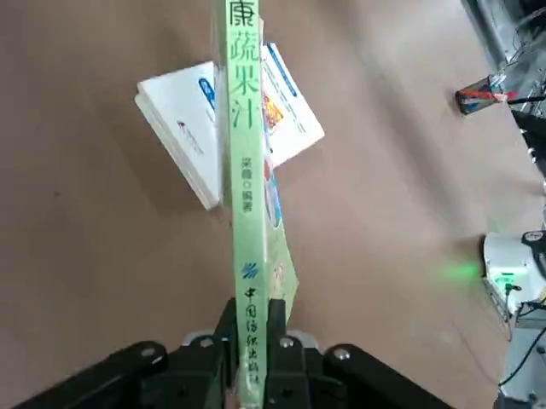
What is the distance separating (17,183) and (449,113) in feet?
3.346

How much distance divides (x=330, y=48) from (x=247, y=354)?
0.698 metres

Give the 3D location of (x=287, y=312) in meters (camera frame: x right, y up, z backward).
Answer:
(0.009, -0.067, -0.216)

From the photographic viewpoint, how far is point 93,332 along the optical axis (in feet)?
1.151

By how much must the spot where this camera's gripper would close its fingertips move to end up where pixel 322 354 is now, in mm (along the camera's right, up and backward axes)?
(24, 2, 47)

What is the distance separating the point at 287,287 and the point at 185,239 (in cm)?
23.7

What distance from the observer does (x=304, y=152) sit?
1.917 ft

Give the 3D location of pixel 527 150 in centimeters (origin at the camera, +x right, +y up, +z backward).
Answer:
(99.8, 23.3, -129.3)

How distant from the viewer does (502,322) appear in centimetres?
88.4

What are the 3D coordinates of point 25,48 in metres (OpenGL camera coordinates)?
(-0.278, 0.179, -0.367)

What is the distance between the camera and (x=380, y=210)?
0.674m

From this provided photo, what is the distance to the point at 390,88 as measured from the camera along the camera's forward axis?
79.4 centimetres

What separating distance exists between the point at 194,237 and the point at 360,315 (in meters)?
0.332

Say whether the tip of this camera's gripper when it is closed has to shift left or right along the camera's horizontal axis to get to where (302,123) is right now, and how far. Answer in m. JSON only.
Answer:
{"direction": "right", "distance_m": 0.053}

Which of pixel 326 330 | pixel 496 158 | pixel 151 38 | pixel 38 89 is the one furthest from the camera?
pixel 496 158

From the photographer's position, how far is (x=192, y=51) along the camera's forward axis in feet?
1.611

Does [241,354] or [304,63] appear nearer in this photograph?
[241,354]

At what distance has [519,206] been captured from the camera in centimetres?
112.5

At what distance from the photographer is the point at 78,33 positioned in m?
0.404

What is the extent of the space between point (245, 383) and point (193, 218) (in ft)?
1.093

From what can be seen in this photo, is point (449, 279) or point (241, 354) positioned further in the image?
point (449, 279)

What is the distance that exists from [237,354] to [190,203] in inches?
13.33

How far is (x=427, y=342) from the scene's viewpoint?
68.1cm

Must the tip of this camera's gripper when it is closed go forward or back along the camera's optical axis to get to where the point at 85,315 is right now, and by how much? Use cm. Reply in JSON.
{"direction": "forward", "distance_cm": 19.4}

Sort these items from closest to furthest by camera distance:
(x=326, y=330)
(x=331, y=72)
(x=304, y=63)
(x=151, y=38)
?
1. (x=151, y=38)
2. (x=326, y=330)
3. (x=304, y=63)
4. (x=331, y=72)

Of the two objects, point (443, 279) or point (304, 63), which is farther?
point (443, 279)

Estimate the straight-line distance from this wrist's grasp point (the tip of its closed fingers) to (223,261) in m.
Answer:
0.305
